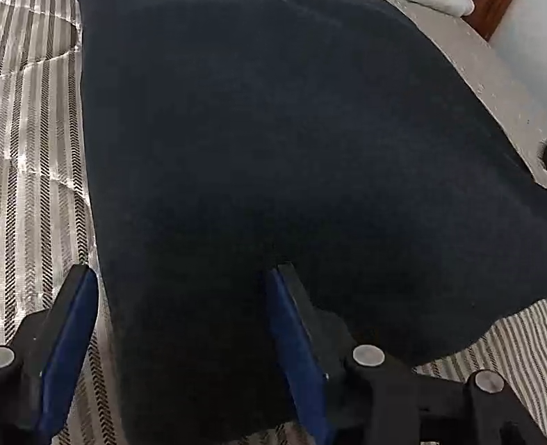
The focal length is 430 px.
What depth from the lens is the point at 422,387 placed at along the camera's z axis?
81 mm

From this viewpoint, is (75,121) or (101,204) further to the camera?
(75,121)

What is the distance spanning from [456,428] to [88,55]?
0.667 feet

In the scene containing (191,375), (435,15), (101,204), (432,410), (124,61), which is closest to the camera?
(432,410)

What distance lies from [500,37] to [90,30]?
0.83m

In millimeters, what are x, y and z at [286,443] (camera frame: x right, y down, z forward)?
(9, 89, 158)

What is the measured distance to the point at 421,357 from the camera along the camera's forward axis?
0.16m

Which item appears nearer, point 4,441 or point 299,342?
point 4,441

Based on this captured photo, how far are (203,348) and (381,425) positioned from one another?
0.240 ft

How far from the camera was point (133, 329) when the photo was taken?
0.405 ft

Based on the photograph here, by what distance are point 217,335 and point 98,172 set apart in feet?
0.25

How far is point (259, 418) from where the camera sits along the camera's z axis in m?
0.13

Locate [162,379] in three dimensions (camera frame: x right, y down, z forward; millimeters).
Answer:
(-31, 48, 120)

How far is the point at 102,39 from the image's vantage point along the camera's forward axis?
0.599 ft

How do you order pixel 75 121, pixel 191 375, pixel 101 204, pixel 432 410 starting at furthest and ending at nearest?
1. pixel 75 121
2. pixel 101 204
3. pixel 191 375
4. pixel 432 410

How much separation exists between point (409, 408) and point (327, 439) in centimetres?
1.6

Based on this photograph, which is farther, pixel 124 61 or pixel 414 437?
pixel 124 61

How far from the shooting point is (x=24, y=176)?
0.18 meters

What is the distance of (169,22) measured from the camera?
0.20 metres

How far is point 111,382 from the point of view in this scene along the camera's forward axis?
0.475 ft

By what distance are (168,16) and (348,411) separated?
0.654ft

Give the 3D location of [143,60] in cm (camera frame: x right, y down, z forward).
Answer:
(-5.7, -7.3, 17.7)

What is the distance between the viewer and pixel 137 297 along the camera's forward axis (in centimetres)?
12.8
